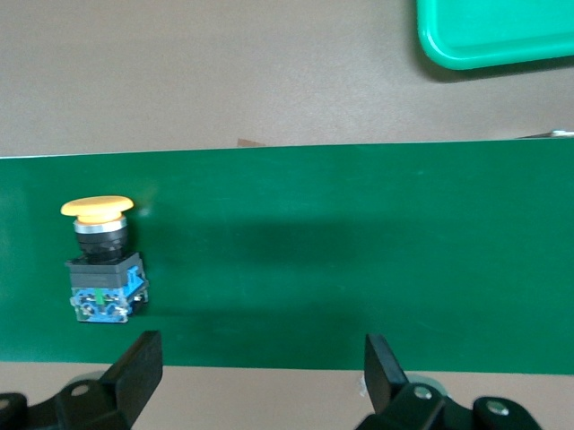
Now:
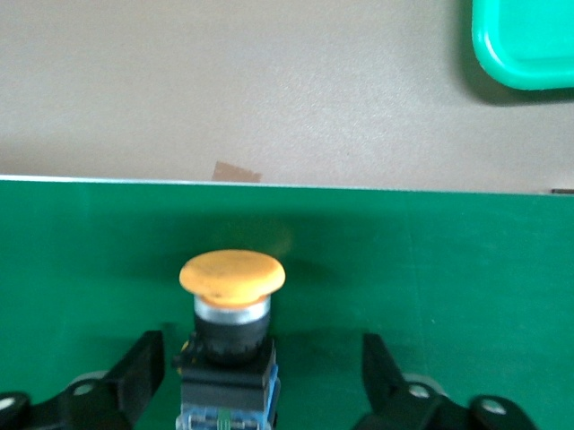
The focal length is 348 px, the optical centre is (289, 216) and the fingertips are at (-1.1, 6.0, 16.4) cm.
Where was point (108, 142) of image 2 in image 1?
[156, 130]
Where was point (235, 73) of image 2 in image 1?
[248, 71]
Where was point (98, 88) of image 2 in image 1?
[146, 89]
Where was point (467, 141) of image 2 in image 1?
[424, 110]
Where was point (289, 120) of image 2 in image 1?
[290, 104]
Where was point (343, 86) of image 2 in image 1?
[329, 75]
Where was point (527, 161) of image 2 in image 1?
[470, 123]
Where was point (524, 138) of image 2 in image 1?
[467, 106]
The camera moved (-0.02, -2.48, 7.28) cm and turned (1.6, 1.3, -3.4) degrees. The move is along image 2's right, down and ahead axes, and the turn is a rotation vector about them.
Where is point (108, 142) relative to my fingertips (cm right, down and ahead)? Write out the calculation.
Same point in image 1: (156, 130)
Lens distortion: small
Corrected for the turn = (156, 130) rotated by (-1.6, -1.3, 3.4) degrees = (153, 132)
Disparity in x = 153 − 108 = 45 px
Pixels from centre = 153 − 289 = -136 px
Depth = (focal length × move right − pixels from centre × move ahead) / disparity = (348 × (-0.02) − (-136) × 7.28) / 45 = (-6.96 − (-990.08)) / 45 = 983.12 / 45 = 21.8 cm
Right of the camera = (x − centre x) × depth / focal length = (108 − 289) × 21.8 / 348 = -11.3 cm
Down from the camera = (y − centre y) × depth / focal length = (142 − 216) × 21.8 / 348 = -4.6 cm
Offset = (right, down, depth) − fingertips = (-11.3, -4.6, 21.8) − (-1.1, 6.0, 16.4) = (-10.2, -10.6, 5.4) cm
Between the fingers? no
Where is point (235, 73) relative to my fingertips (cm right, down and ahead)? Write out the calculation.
Same point in image 1: (248, 71)
Lens distortion: small
Corrected for the turn = (248, 71) rotated by (-1.6, -1.3, 3.4) degrees = (249, 80)
Disparity in x = 249 − 235 = 14 px
Pixels from centre = 249 − 289 = -40 px
Depth = (focal length × move right − pixels from centre × move ahead) / disparity = (348 × (-0.02) − (-40) × 7.28) / 14 = (-6.96 − (-291.2)) / 14 = 284.24 / 14 = 20.3 cm
Right of the camera = (x − centre x) × depth / focal length = (235 − 289) × 20.3 / 348 = -3.1 cm
Down from the camera = (y − centre y) × depth / focal length = (73 − 216) × 20.3 / 348 = -8.3 cm
Offset = (right, down, depth) − fingertips = (-3.1, -8.3, 20.3) − (-1.1, 6.0, 16.4) = (-2.0, -14.3, 3.9) cm
Between the fingers? no
